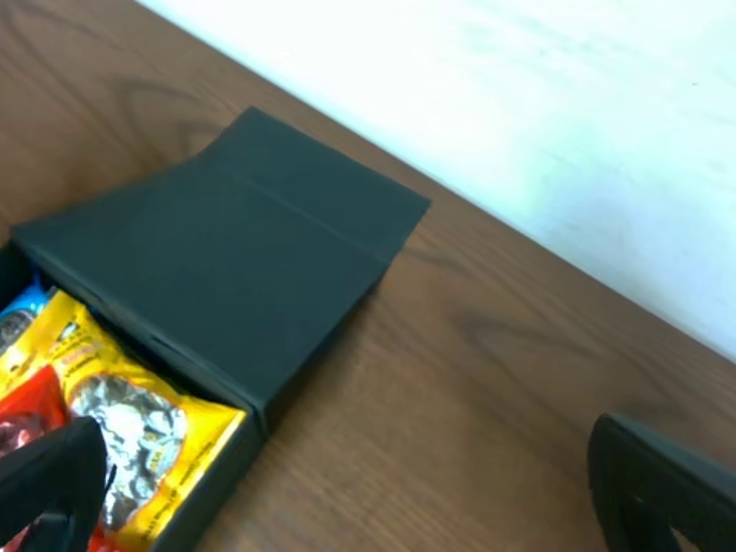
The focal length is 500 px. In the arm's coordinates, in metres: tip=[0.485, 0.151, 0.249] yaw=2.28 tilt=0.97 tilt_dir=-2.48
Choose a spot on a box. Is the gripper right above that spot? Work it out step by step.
Box: at (223, 259)
Where the gripper would land: (315, 535)
Offset right in the image ~ -0.071 m
Offset up in the image ~ 0.169 m
Image right, in the arm's axes = (cos(yaw), sin(yaw)) = (cos(2.28), sin(2.28)) = (-0.651, 0.759)
Image up, in the arm's axes = (-sin(yaw), cos(yaw)) = (-0.759, -0.651)
Move = offset right * image right + offset up * image up = -0.071 * (-0.651, 0.759) + 0.169 * (-0.759, -0.651) = (-0.082, -0.164) m
Goal = tip + move = (0.485, 0.151) + (-0.082, -0.164) = (0.403, -0.013) m
Length of the move = sqrt((-0.082)**2 + (-0.164)**2) = 0.183 m
Lined up (within 0.02 m)? 0.183 >= 0.02, so no
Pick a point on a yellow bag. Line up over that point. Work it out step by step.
Yellow bag: at (167, 430)
Where the gripper would land: (315, 535)
Offset right in the image ~ -0.087 m
Offset up in the image ~ 0.049 m
Image right, in the arm's axes = (cos(yaw), sin(yaw)) = (cos(2.28), sin(2.28)) = (-0.651, 0.759)
Image up, in the arm's axes = (-sin(yaw), cos(yaw)) = (-0.759, -0.651)
Move = offset right * image right + offset up * image up = -0.087 * (-0.651, 0.759) + 0.049 * (-0.759, -0.651) = (0.019, -0.098) m
Goal = tip + move = (0.485, 0.151) + (0.019, -0.098) = (0.504, 0.053) m
Length of the move = sqrt(0.019**2 + (-0.098)**2) = 0.100 m
Lined up before the move (within 0.02 m)? 0.100 >= 0.02, so no
